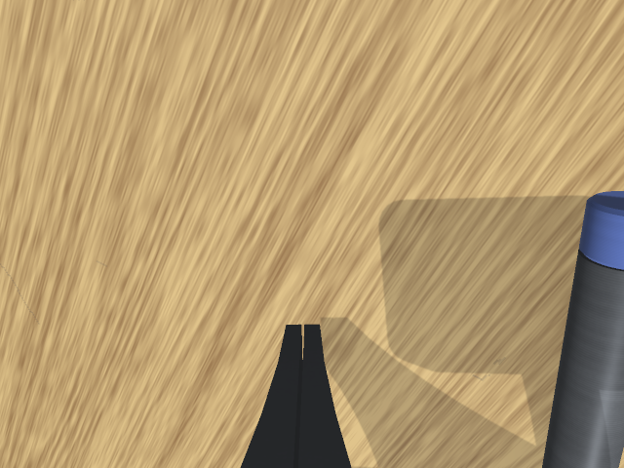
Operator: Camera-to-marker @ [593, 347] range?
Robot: Measured from the camera, the marker @ [593, 347] is 10.8 cm away.
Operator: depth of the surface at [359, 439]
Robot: As far as I can tell, the surface at [359, 439] is 14.9 cm from the camera.
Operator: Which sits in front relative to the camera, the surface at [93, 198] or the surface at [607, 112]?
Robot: Looking at the surface at [93, 198] and the surface at [607, 112], the camera sits closer to the surface at [607, 112].
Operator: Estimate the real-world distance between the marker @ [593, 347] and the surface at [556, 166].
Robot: The marker @ [593, 347] and the surface at [556, 166] sit about 4.5 cm from each other.
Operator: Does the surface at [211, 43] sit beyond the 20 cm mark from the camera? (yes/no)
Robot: no
